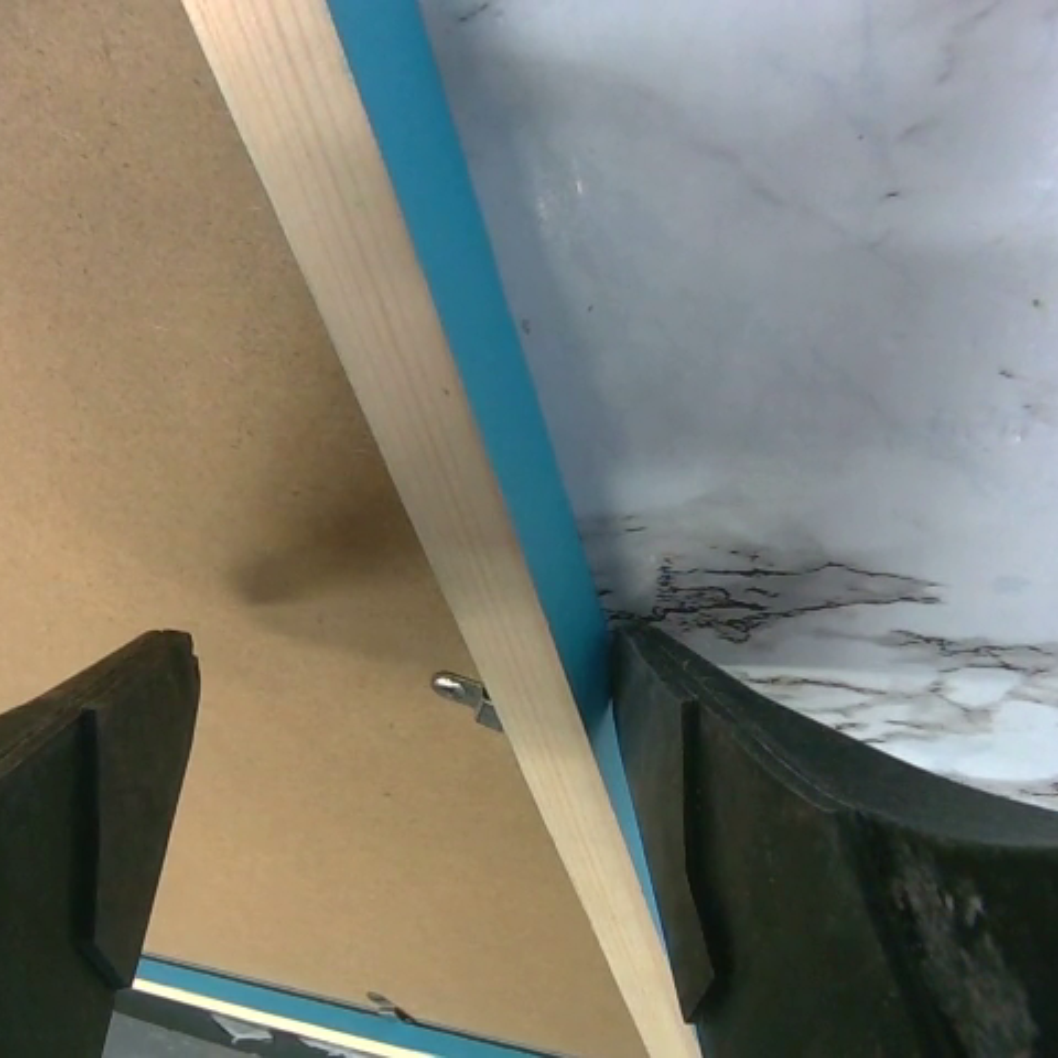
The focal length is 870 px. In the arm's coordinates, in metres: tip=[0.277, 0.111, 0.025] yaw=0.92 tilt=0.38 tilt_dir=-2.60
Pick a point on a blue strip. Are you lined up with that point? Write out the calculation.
Blue strip: pixel (287, 1003)
Going straight down, the gripper lands at: (423, 606)
Error right in the image ≈ -0.057 m
Error up in the image ≈ -0.227 m
Image right, in the arm's axes = (cos(yaw), sin(yaw)) = (cos(0.92), sin(0.92)) = (0.606, 0.796)
Image up, in the arm's axes = (-sin(yaw), cos(yaw)) = (-0.796, 0.606)
Move = error right × image right + error up × image up = -0.057 × (0.606, 0.796) + (-0.227) × (-0.796, 0.606) = (0.146, -0.183) m
Target = tip + move = (0.277, 0.111) + (0.146, -0.183) = (0.423, -0.072) m
Length of the move = √(0.146² + (-0.183)²) = 0.234 m
Lined up (within 0.02 m)? 0.234 ≥ 0.02, so no
